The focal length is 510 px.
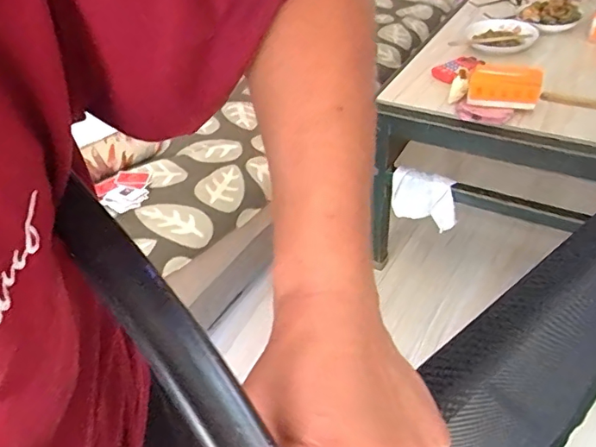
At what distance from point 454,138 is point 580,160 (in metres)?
0.263

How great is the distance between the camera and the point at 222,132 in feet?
5.199

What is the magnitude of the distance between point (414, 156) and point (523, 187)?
0.391 metres

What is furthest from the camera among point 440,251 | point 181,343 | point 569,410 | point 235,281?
point 440,251

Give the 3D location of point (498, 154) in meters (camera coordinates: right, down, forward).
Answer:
(0.445, -0.153, 1.124)

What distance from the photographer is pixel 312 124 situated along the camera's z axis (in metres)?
0.241

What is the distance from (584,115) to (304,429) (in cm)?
116.3

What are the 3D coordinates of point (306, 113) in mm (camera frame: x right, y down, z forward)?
(4, -52, 242)

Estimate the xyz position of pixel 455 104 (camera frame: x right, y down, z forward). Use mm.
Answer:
(356, -267, 1145)

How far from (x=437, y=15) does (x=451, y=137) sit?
1231 mm

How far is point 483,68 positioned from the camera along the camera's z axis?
1.164m

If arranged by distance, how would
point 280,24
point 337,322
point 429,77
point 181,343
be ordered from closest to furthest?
point 181,343
point 337,322
point 280,24
point 429,77

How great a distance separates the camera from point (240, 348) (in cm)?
147.1

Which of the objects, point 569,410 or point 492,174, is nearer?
point 569,410

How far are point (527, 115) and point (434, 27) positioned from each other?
3.877 ft

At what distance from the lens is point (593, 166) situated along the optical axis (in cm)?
101.3

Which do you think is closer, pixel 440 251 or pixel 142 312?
pixel 142 312

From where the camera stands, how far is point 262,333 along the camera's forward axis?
4.807ft

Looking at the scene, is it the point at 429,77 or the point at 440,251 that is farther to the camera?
the point at 440,251

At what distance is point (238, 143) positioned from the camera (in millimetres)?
1453

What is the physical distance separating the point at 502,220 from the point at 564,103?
970mm

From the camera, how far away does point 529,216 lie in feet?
3.911

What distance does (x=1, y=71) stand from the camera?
164 millimetres
